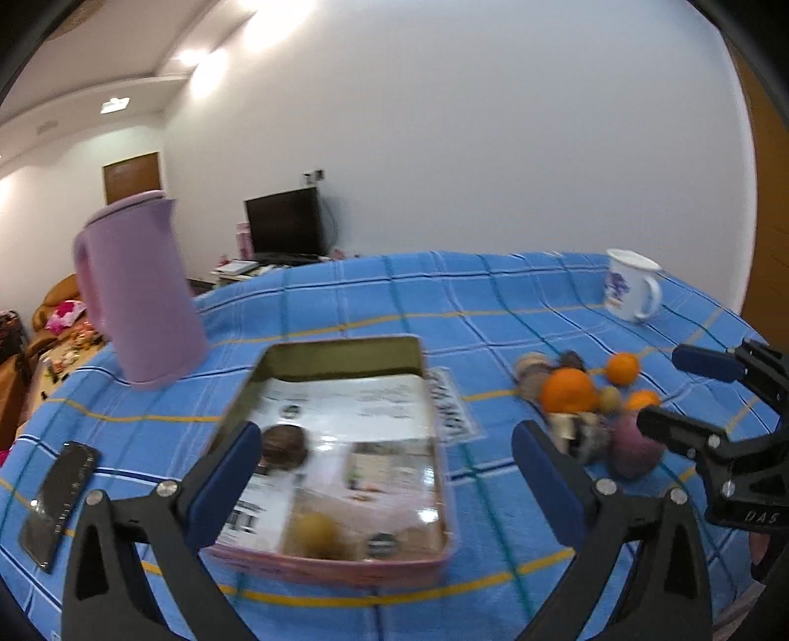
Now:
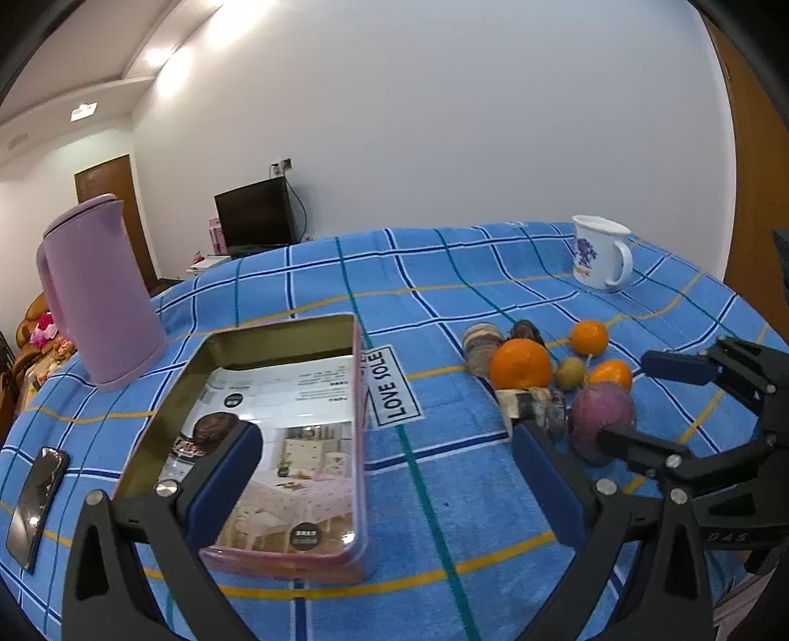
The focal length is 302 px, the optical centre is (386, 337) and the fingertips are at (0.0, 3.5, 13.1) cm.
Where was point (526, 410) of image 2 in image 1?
[578, 432]
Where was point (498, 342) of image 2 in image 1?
[548, 370]
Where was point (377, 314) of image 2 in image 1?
[429, 336]
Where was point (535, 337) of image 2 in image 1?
[581, 366]
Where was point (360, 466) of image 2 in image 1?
[443, 480]
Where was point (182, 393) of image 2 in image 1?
[240, 401]
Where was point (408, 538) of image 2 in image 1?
[476, 544]
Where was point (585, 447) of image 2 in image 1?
[623, 465]
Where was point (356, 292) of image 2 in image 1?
[408, 312]
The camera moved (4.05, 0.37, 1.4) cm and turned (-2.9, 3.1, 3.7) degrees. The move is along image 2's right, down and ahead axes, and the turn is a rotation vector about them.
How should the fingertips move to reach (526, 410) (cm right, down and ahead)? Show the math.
In image 1: (578, 432)
Lens distortion: too large to triangulate
Depth by eye ≈ 15.9 cm
Right of the camera ≈ 8.2 cm
Down from the camera ≈ 4.3 cm
Offset = (right, down, depth) - fingertips = (8.2, 4.3, 15.9) - (0.0, 3.5, 13.1) = (8.2, 0.8, 2.8) cm
Between the fingers? no
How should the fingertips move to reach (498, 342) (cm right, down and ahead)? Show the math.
In image 1: (548, 370)
Lens distortion: too large to triangulate
Depth by eye ≈ 22.6 cm
Right of the camera ≈ 8.8 cm
Down from the camera ≈ 0.5 cm
Offset = (right, down, depth) - fingertips = (8.8, 0.5, 22.6) - (0.0, 3.5, 13.1) = (8.8, -3.0, 9.5) cm
Between the fingers? no
